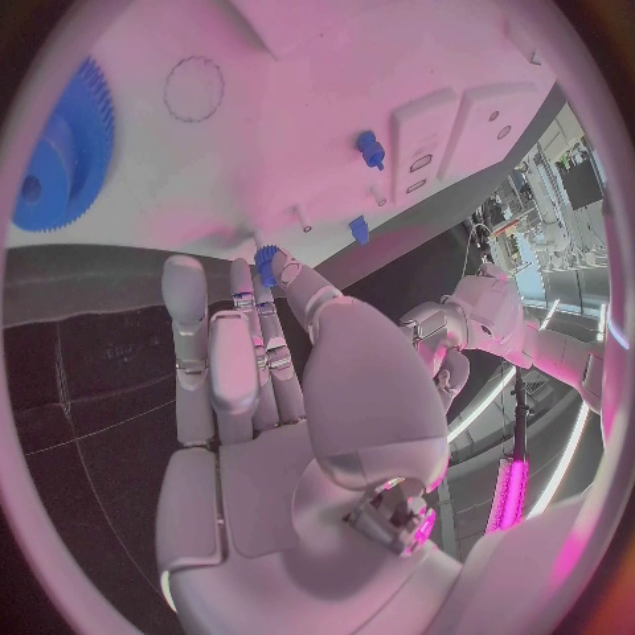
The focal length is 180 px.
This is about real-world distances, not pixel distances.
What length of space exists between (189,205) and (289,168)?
6.4 cm

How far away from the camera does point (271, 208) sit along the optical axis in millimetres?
126

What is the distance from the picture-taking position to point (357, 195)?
0.507 feet

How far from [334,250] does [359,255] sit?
10.7 cm

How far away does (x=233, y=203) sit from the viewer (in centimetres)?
10.2

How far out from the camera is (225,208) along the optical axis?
0.103m

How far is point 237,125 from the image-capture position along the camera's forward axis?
5.9cm

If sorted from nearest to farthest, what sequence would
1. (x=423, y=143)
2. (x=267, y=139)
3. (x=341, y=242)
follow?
(x=267, y=139) < (x=423, y=143) < (x=341, y=242)

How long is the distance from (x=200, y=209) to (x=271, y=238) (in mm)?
80

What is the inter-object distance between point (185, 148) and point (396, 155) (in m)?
0.140

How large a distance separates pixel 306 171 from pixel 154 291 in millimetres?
167

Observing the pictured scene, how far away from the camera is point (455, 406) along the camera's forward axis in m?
1.038

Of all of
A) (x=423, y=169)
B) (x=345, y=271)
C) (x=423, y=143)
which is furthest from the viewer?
(x=345, y=271)

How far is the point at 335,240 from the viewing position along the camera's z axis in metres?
0.232

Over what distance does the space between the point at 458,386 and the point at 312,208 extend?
0.209 m

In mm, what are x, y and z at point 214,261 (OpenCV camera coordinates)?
(-92, -42, 152)

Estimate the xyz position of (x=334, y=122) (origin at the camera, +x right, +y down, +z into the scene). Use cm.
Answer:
(1.2, -8.7, 7.7)

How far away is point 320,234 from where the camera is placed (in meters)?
0.201

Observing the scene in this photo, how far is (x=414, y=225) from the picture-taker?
0.311 meters

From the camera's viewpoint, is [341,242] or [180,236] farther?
[341,242]

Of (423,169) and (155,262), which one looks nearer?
(155,262)

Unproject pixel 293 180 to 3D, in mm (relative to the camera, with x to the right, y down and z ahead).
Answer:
(-13, -75, 109)

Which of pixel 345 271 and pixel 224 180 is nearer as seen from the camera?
pixel 224 180
